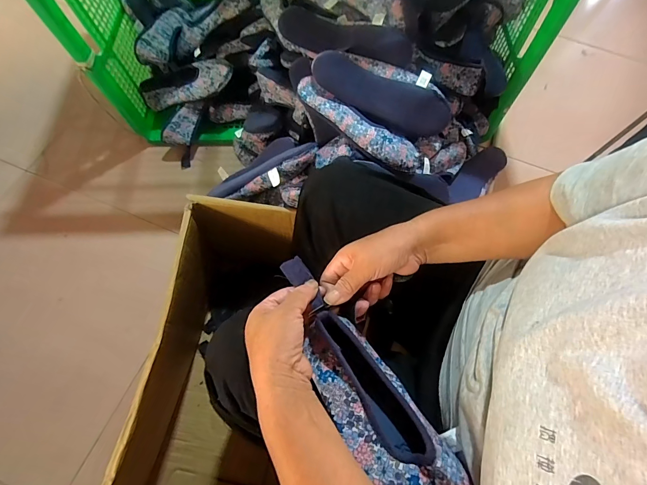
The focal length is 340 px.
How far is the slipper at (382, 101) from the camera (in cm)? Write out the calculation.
Edges: (311, 65), (449, 123)
True size across the line of sight ≈ 28.8 cm
Apparent size = sqrt((449 - 311)^2 + (123 - 65)^2) = 150 px
Distance from the camera = focal length * true size / apparent size = 340 * 28.8 / 150 = 65.3 cm
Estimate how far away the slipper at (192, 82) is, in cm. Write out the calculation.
Edges: (141, 95), (233, 70)
True size across the line of sight ≈ 25.4 cm
Apparent size = sqrt((233 - 141)^2 + (95 - 70)^2) = 95 px
Distance from the camera = focal length * true size / apparent size = 340 * 25.4 / 95 = 90.9 cm
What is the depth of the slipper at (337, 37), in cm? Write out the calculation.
Edges: (277, 23), (413, 54)
True size across the line of sight ≈ 27.7 cm
Apparent size = sqrt((413 - 277)^2 + (54 - 23)^2) = 139 px
Distance from the camera = focal length * true size / apparent size = 340 * 27.7 / 139 = 67.8 cm
